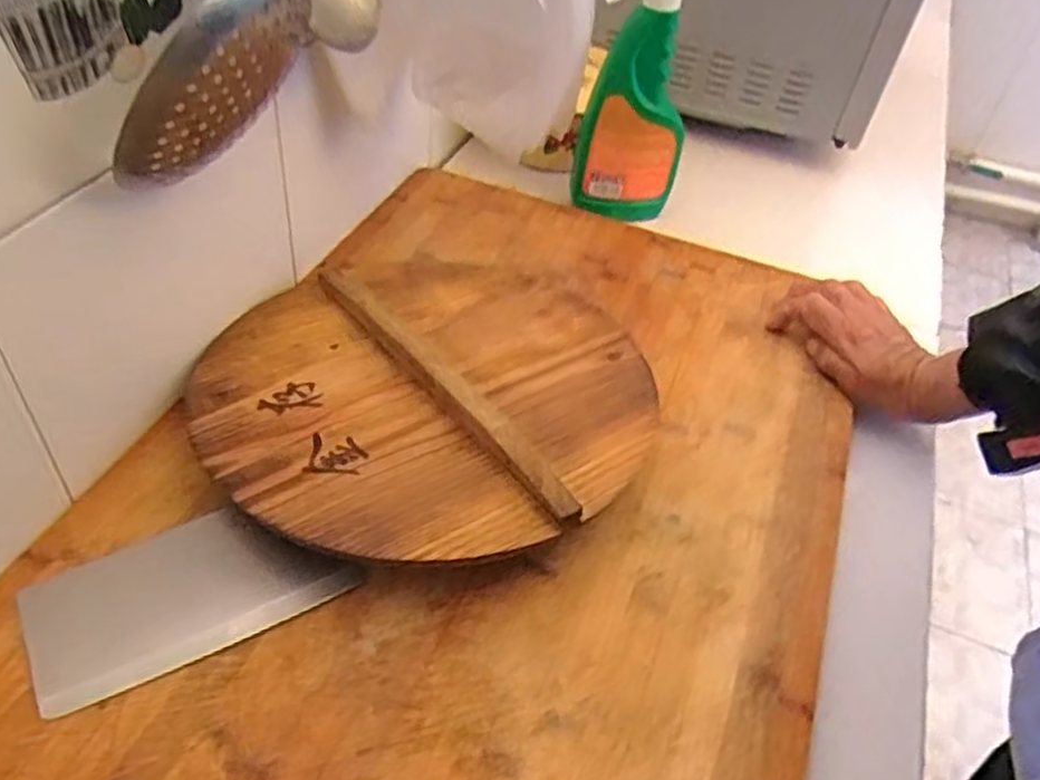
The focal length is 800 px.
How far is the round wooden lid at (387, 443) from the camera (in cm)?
54.7
